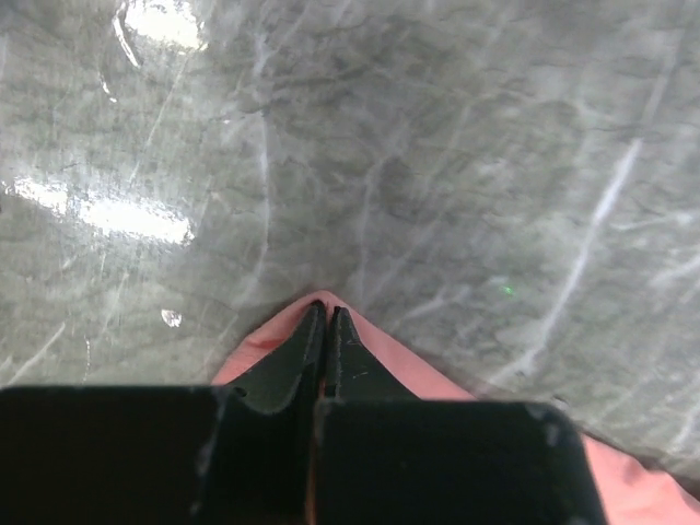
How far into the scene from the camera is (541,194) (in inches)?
5.97

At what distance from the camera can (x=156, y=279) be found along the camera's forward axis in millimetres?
139

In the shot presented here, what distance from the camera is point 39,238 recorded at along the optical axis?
127 mm

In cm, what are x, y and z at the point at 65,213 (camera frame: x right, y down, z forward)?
(-8.4, -1.5, 12.5)

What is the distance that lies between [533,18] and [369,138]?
5.9cm

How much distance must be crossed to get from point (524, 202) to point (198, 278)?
0.380ft

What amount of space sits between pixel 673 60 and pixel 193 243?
0.17 m

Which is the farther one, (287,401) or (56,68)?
(56,68)

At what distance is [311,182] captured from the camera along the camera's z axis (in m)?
0.13

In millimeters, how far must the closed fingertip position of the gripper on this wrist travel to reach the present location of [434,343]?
49

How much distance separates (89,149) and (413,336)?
126 mm

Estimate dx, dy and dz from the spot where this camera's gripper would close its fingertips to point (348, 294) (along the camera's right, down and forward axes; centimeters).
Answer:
(0.6, -0.7, 0.5)

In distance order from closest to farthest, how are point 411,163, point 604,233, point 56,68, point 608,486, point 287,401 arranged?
point 287,401, point 56,68, point 411,163, point 604,233, point 608,486

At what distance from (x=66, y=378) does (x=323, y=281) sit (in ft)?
0.32

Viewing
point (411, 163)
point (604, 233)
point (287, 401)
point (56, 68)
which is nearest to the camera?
point (287, 401)

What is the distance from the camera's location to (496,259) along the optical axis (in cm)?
16.0

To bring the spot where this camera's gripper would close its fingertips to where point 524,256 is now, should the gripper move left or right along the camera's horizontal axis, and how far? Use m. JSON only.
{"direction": "right", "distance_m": 0.073}

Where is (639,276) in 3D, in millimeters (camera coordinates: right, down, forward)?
(122, 5, 177)

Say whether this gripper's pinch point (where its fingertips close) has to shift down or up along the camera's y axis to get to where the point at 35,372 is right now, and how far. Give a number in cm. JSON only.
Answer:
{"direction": "down", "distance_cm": 1.9}

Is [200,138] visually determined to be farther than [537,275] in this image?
No

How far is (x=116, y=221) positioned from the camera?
0.422 ft

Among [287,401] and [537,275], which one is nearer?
[287,401]

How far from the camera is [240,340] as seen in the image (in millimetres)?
155

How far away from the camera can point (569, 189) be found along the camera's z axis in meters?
0.15

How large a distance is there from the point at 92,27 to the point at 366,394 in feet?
0.37

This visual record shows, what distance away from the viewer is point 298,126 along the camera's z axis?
12.6 cm

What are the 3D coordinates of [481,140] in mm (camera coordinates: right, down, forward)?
(43, -41, 139)
